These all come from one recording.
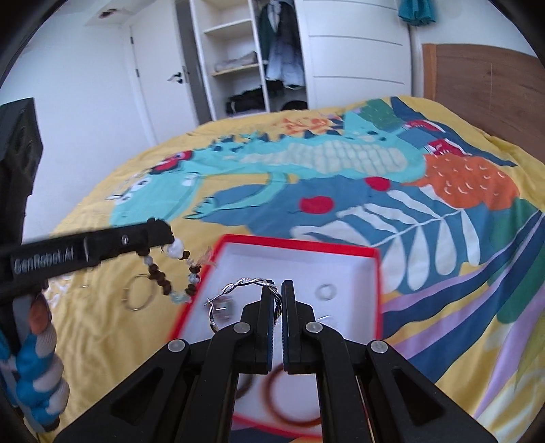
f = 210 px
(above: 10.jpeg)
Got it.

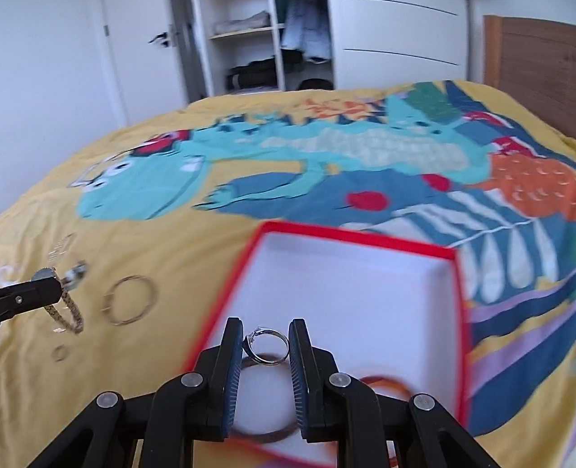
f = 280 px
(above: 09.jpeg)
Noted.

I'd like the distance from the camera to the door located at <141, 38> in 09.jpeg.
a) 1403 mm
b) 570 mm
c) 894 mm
a
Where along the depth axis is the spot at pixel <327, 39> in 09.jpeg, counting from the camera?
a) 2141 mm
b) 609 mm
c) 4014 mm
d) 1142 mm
d
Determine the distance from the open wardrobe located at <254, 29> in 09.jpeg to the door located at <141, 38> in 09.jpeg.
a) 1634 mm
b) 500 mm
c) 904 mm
c
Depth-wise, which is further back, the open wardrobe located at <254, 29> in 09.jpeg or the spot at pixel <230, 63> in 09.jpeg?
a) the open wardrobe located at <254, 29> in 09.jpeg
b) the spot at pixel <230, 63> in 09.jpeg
b
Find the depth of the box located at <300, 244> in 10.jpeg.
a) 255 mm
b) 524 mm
a
